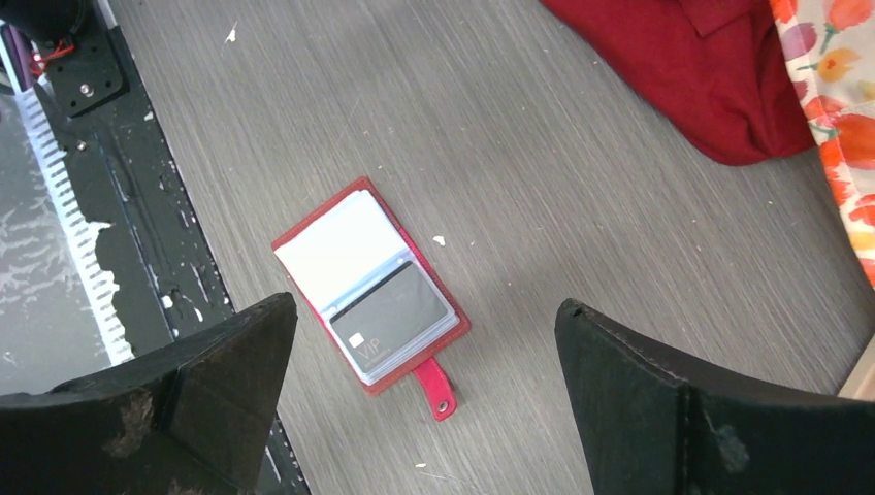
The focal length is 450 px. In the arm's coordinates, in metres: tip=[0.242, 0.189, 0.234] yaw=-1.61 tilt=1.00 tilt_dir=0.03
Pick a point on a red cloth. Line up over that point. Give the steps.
Red cloth: pixel (690, 51)
Spot straight below the gripper: (456, 308)
Gap right in the picture ≈ 0.181 m
Gap up in the picture ≈ 0.193 m
Picture right, in the arm's axes = (cos(yaw), sin(yaw)) = (cos(-1.61), sin(-1.61)) = (-0.039, -0.999)
Picture up, in the arm's axes = (-sin(yaw), cos(yaw)) = (0.999, -0.039)
Move = gap right × picture right + gap up × picture up = 0.181 × (-0.039, -0.999) + 0.193 × (0.999, -0.039) = (0.186, -0.188) m
New position = tip + move = (0.242, 0.189) + (0.186, -0.188) = (0.428, 0.001) m
Distance to move = √(0.186² + (-0.188)²) = 0.264 m
Lined up before moving (within 0.02 m)? 0.264 ≥ 0.02, so no
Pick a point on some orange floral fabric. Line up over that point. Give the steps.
Orange floral fabric: pixel (824, 26)
Spot straight below the gripper: (456, 308)
Gap right in the picture ≈ 0.218 m
Gap up in the picture ≈ 0.161 m
Picture right, in the arm's axes = (cos(yaw), sin(yaw)) = (cos(-1.61), sin(-1.61)) = (-0.039, -0.999)
Picture up, in the arm's axes = (-sin(yaw), cos(yaw)) = (0.999, -0.039)
Move = gap right × picture right + gap up × picture up = 0.218 × (-0.039, -0.999) + 0.161 × (0.999, -0.039) = (0.152, -0.224) m
New position = tip + move = (0.242, 0.189) + (0.152, -0.224) = (0.394, -0.035) m
Distance to move = √(0.152² + (-0.224)²) = 0.271 m
Lined up before moving (within 0.02 m)? 0.271 ≥ 0.02, so no
